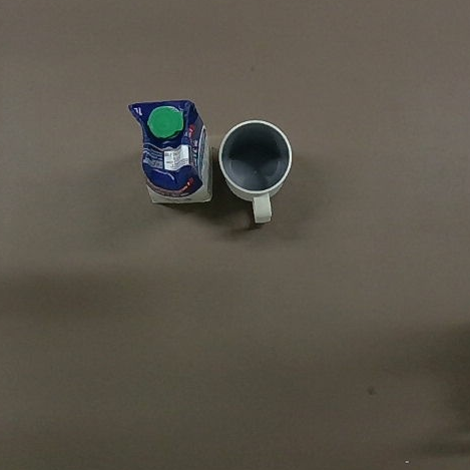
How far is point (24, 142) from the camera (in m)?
0.874
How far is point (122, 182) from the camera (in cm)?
86.0
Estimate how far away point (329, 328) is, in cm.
84.2
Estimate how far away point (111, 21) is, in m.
0.884
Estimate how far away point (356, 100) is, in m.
0.874
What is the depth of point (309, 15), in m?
0.883
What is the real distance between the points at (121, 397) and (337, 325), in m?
0.277
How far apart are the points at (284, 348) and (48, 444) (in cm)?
30.8
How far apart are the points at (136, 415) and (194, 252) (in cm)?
21.0
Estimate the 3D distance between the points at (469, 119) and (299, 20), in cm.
25.2
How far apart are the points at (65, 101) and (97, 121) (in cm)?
4.8
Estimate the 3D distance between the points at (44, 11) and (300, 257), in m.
0.455
